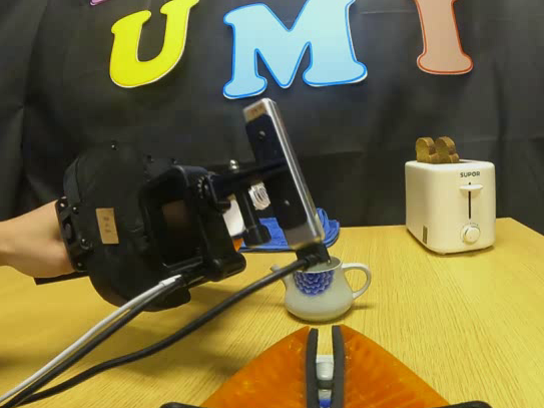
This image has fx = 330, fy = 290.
From the lens, the toaster at (449, 205) is about 443 mm away.
In camera coordinates, pixel (366, 116) has a depth of 683 mm.
The distance from the camera to pixel (396, 342) is 264 mm.
